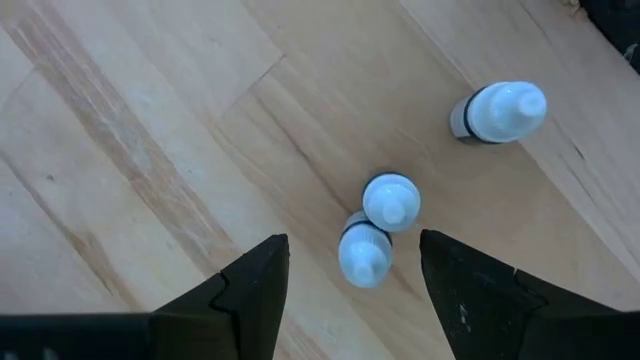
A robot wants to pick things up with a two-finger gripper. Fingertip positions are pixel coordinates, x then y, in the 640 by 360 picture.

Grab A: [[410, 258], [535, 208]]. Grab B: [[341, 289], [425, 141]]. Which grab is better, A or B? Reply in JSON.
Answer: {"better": "B", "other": "finger_hits_object"}

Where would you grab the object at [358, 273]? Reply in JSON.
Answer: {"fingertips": [[327, 194], [425, 237]]}

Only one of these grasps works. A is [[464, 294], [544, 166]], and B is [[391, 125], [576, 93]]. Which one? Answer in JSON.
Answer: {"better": "B", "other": "misses"}

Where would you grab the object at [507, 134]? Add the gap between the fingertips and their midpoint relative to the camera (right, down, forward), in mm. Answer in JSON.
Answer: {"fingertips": [[446, 187], [523, 46]], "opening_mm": 51, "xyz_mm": [54, -21, 108]}

